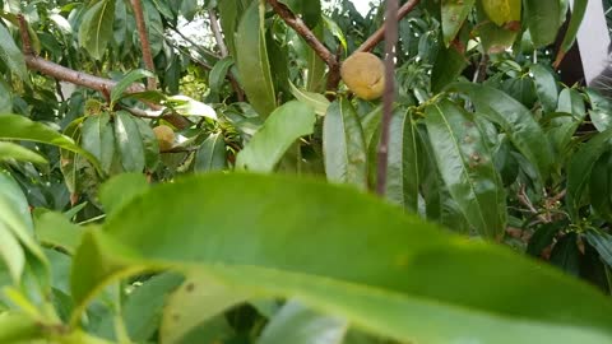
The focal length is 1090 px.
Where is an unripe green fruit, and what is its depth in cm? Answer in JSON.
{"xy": [364, 75], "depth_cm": 100.8}
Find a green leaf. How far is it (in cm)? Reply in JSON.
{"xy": [467, 167], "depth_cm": 94.2}
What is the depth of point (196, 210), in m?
0.529
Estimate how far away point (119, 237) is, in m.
0.524
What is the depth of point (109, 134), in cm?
119.8
